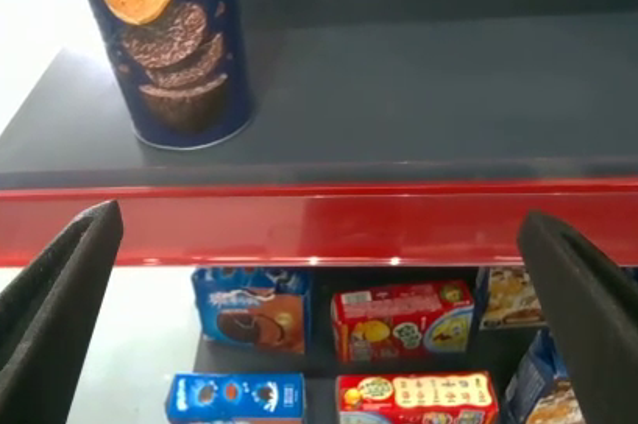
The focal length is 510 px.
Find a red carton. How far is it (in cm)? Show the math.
Pixel: (432, 409)
Edges: (339, 413), (497, 407)
Size in pixels = √((497 − 339)² + (413 − 407)²) = 158 px
Real size ≈ 14.7 cm
Depth = focal length × real size ÷ size in pixels = 510 × 14.7 ÷ 158 = 47.4 cm
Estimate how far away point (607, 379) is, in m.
0.091
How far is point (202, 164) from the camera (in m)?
0.242
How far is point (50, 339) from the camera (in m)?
0.090
